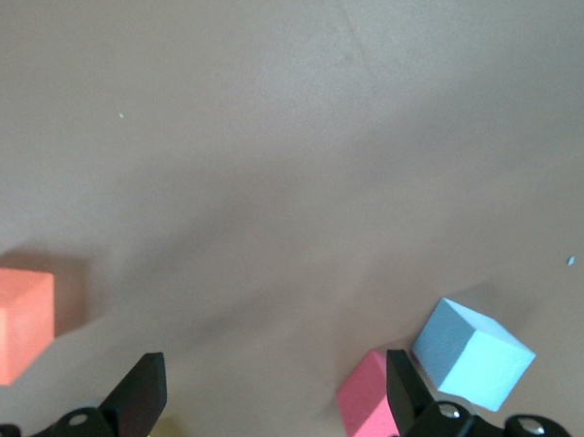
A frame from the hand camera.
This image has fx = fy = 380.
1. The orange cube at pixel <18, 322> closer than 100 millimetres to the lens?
no
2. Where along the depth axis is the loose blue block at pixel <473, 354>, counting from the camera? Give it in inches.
11.4 inches
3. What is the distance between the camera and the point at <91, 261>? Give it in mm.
312 millimetres
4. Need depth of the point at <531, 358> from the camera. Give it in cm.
29.5 centimetres
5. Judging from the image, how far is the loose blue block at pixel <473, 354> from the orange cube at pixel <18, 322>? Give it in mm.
343 millimetres
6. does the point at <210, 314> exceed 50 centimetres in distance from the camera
no
